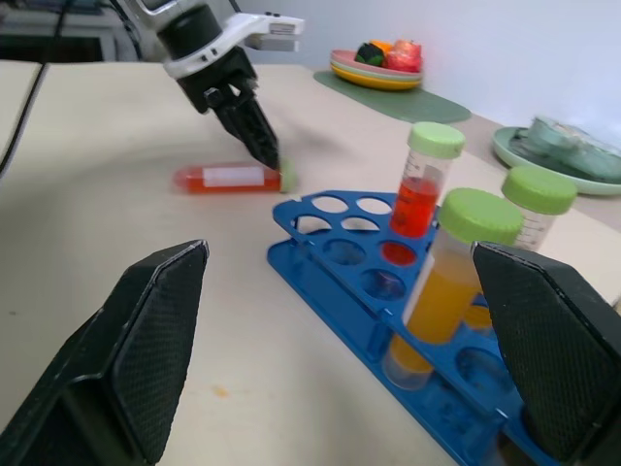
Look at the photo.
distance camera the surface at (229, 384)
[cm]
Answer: 21.8
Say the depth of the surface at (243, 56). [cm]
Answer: 31.7
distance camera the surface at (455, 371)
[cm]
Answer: 17.7
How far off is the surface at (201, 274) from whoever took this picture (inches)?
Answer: 3.7
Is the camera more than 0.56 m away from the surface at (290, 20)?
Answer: no
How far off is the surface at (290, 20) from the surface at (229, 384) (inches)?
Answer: 11.5
